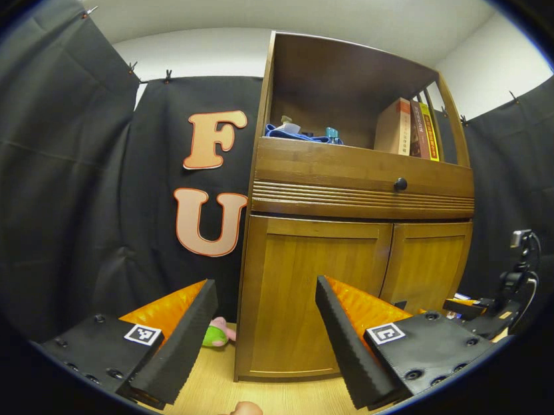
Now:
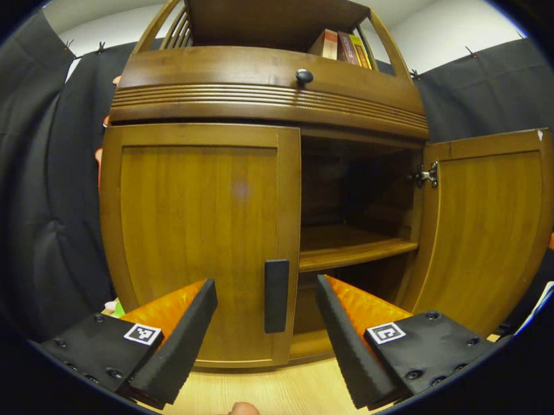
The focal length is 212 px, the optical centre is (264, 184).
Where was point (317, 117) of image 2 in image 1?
[404, 215]
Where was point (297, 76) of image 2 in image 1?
[396, 184]
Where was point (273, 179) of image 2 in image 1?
[371, 259]
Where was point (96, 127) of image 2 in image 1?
[173, 165]
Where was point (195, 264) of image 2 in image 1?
[309, 312]
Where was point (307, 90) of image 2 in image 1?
[400, 193]
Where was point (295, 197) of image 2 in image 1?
[381, 269]
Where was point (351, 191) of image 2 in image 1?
hidden
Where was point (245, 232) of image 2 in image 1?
hidden
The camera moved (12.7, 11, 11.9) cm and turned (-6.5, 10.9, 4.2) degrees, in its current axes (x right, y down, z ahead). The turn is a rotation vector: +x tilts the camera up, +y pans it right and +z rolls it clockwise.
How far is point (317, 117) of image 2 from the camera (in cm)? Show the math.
Match in image 1: (404, 215)
Lens distortion: too large to triangulate
Depth by eye ≈ 26.8 cm
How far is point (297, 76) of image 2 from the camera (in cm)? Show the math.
Match in image 1: (396, 184)
Lens distortion: too large to triangulate
Depth by eye ≈ 25.8 cm
